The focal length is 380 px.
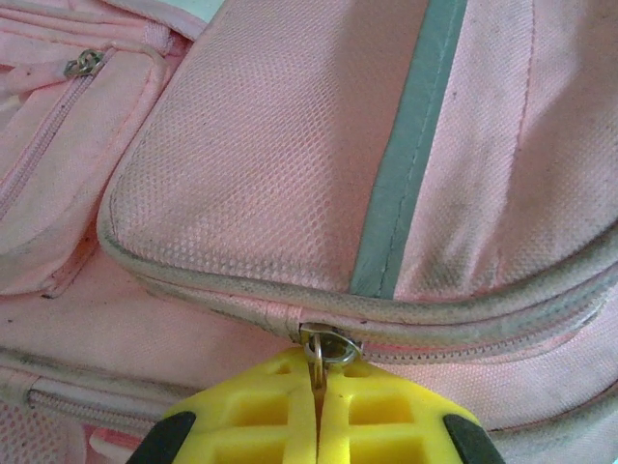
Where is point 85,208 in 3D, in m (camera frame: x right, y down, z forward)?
(-0.073, -0.009, 0.126)

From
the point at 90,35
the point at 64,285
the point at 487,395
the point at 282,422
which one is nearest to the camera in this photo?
the point at 282,422

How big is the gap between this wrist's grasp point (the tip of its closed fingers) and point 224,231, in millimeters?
41

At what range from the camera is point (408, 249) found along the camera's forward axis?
8.9 centimetres

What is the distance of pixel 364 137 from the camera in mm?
107

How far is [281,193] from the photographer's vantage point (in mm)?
100

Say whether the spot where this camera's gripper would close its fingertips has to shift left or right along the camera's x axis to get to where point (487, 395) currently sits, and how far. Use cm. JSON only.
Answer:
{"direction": "right", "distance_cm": 4.5}

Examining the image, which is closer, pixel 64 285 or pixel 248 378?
pixel 248 378

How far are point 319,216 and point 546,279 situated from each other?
52 millimetres

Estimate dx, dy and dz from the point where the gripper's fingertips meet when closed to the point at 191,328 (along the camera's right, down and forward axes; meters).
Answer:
(-0.036, -0.006, 0.022)

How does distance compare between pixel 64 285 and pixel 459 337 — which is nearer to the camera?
pixel 459 337

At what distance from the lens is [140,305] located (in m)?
0.121

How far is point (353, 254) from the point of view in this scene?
89 millimetres

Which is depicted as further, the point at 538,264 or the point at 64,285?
the point at 64,285

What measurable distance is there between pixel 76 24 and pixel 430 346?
192mm

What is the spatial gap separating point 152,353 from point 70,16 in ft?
0.501

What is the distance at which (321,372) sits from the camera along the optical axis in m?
0.079

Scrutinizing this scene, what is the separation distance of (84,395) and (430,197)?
0.374 ft

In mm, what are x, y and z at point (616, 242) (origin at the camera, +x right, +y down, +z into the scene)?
(64, 2, 78)

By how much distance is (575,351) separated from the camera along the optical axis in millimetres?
102

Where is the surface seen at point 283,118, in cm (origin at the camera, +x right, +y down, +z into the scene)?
(-0.7, -3.5, 11.6)

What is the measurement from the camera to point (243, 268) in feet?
0.296

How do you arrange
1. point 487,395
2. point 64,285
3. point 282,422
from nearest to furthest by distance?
point 282,422, point 487,395, point 64,285

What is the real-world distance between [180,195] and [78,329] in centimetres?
5.8

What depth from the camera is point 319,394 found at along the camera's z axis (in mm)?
72

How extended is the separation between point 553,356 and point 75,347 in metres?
0.139

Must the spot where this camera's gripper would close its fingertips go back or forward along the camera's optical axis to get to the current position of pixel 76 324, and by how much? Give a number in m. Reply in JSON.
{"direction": "forward", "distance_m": 0.027}
